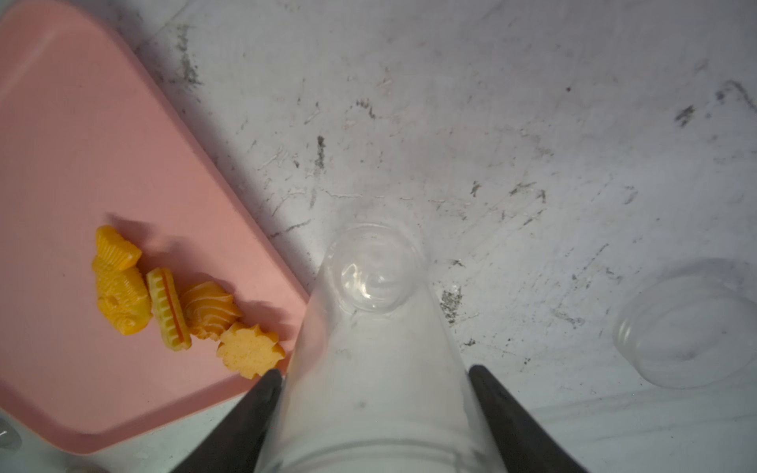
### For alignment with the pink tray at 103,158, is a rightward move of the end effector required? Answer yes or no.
no

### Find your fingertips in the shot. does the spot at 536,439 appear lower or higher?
lower

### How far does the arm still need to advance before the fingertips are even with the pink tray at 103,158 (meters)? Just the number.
0.085

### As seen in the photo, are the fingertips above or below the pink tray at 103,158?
below

